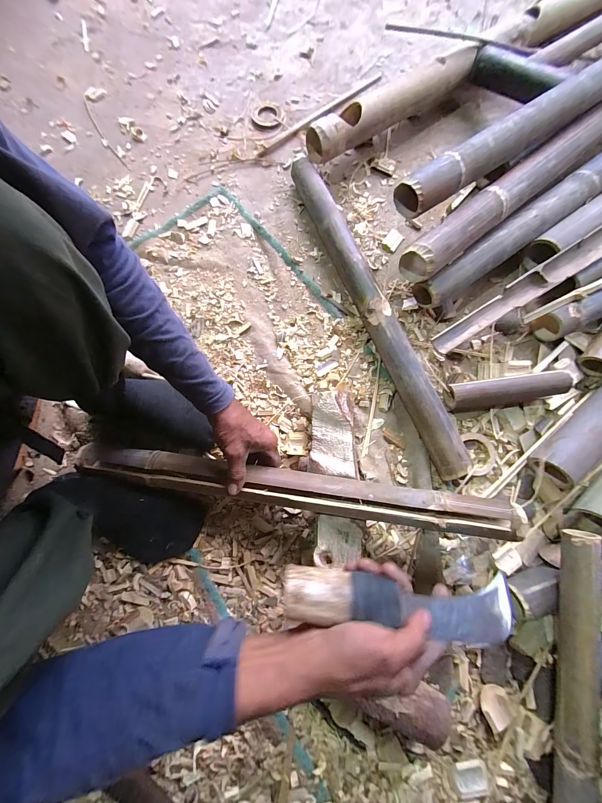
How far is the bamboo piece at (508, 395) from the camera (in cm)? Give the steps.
Endpoints: (444, 401), (574, 382)
Physical size ≈ 23.1 cm
Size in the image = √((574 − 444)² + (401 − 382)²) = 131 px
Focal length ≈ 290 px
Depth = focal length × physical size / size in the image = 290 × 23.1 / 131 = 51.1 cm
